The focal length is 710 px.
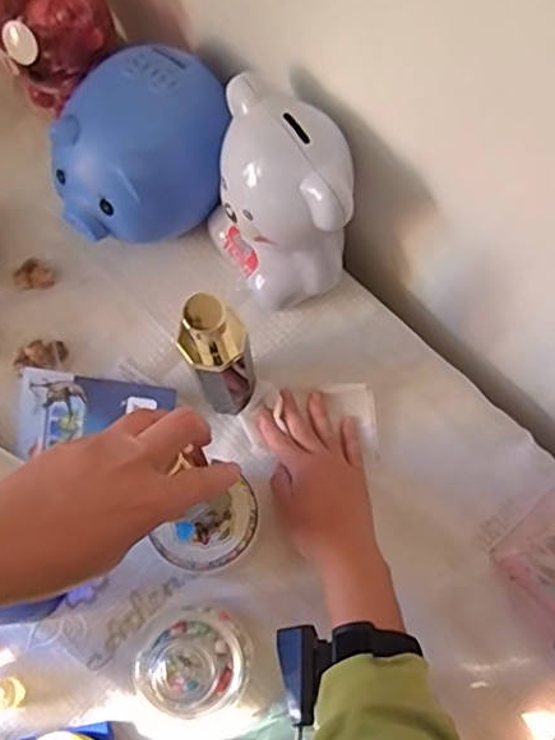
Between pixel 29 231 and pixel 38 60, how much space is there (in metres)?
0.140

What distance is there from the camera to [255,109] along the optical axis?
1.771ft

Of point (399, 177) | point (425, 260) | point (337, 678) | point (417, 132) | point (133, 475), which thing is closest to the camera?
point (133, 475)

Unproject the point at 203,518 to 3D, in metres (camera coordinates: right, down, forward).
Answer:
(-0.056, 0.116, 0.540)

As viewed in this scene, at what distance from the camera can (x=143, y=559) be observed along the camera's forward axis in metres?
0.589

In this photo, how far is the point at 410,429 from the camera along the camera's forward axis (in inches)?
24.28

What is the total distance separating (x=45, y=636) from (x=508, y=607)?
1.264ft

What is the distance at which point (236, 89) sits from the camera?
1.805 ft

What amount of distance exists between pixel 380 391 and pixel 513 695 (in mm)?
277

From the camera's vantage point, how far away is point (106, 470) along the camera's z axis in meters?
0.352

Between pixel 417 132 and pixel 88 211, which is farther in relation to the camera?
pixel 417 132

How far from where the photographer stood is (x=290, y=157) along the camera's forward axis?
529 millimetres

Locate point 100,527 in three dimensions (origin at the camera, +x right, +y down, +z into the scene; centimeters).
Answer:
(-8.5, 7.7, 34.1)

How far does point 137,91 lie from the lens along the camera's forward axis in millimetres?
586

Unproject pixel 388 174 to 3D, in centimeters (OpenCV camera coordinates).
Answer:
(8.6, -14.7, 56.8)

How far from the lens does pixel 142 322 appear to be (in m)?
0.654

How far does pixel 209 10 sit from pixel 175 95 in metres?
0.345

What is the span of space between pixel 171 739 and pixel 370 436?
0.299 meters

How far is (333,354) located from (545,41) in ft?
1.584

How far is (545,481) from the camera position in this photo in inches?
23.72

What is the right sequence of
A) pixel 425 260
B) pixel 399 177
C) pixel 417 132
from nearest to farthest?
pixel 399 177, pixel 425 260, pixel 417 132

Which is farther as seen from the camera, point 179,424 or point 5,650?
point 5,650
